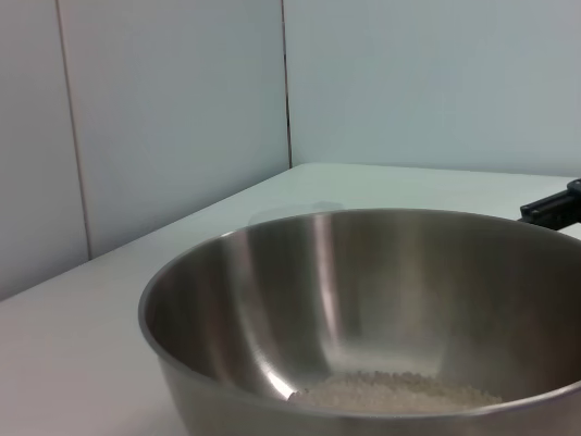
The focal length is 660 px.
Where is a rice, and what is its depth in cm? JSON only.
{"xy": [394, 393], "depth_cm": 36.8}
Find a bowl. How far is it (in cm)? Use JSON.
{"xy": [405, 289], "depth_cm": 39.9}
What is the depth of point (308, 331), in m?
0.40
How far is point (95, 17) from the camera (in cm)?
61.3
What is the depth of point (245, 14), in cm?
83.0
